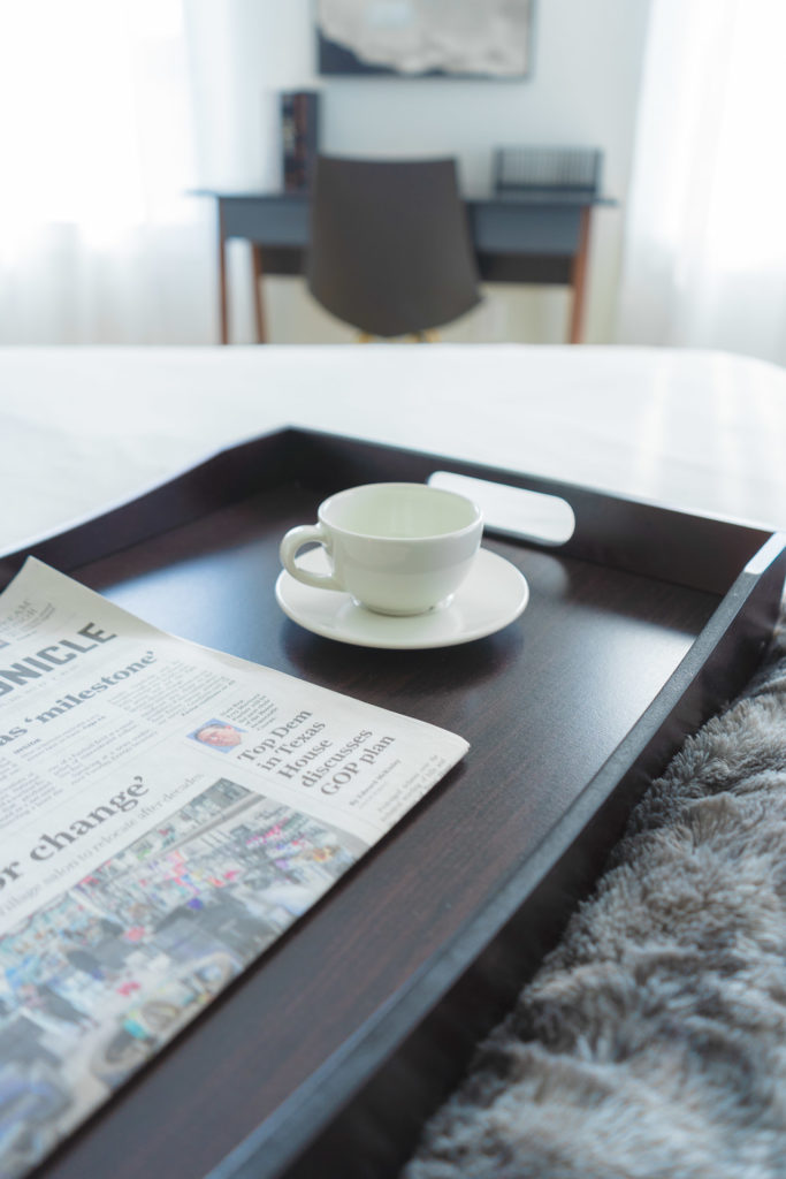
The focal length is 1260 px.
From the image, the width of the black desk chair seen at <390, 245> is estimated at 0.47 m.
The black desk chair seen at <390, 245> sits 3.43 m from the camera.
